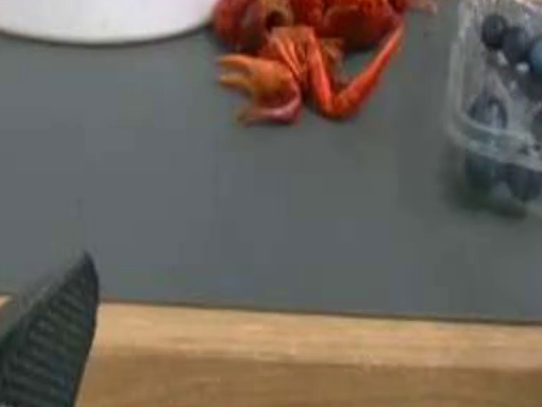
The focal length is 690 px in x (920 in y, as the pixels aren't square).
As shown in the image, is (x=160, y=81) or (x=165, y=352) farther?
(x=160, y=81)

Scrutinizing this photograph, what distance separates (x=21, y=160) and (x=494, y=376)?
0.21 m

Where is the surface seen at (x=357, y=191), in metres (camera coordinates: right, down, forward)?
(0.041, -0.004, 0.315)

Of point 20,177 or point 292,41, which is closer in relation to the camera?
point 20,177

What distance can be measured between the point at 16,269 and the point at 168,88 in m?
0.15

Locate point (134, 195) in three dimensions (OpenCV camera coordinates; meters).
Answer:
(-0.057, -0.003, 0.298)

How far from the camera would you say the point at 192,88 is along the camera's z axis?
38.8cm

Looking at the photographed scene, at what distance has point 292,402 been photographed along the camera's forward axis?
241 mm

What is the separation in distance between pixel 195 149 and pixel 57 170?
6.3 centimetres

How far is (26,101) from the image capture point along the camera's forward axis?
0.36m

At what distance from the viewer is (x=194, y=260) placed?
0.27 m

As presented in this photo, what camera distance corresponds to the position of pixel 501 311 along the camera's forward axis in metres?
0.26

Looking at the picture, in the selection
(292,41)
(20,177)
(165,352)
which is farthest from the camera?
(292,41)

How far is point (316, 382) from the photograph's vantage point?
0.24 metres

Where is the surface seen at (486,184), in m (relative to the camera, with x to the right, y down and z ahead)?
(0.100, -0.007, 0.312)

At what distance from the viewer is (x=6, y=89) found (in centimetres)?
36.7

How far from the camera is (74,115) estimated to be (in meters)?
0.35

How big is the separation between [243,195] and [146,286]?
2.65 inches

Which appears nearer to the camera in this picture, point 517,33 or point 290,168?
point 290,168

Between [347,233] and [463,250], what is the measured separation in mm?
49

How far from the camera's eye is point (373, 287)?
26.2cm

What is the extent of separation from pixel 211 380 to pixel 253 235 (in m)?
0.06

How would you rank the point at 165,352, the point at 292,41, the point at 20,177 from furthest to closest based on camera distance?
the point at 292,41
the point at 20,177
the point at 165,352
